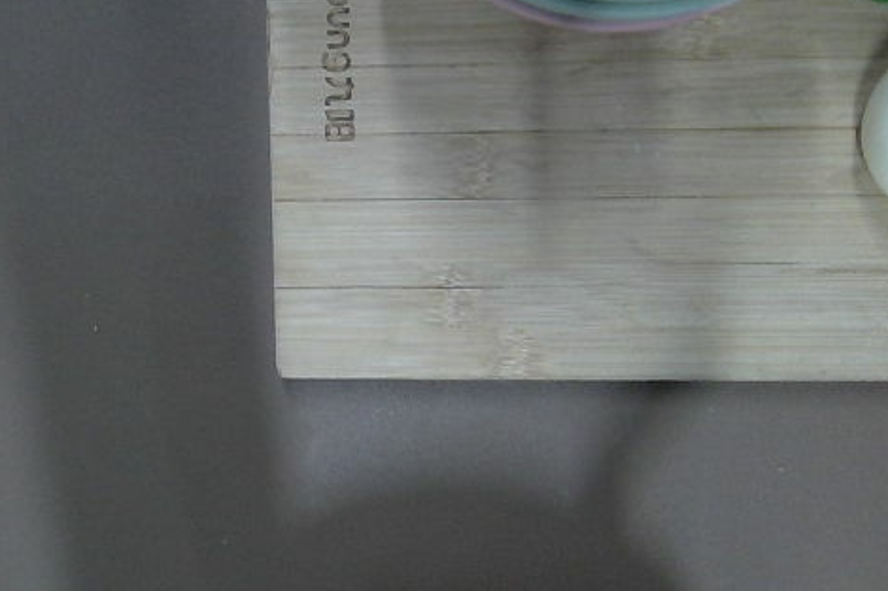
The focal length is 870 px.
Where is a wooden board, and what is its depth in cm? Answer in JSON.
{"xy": [550, 204], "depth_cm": 29.9}
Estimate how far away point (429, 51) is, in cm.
29.3
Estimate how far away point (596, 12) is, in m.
0.217
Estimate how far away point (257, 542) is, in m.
0.340
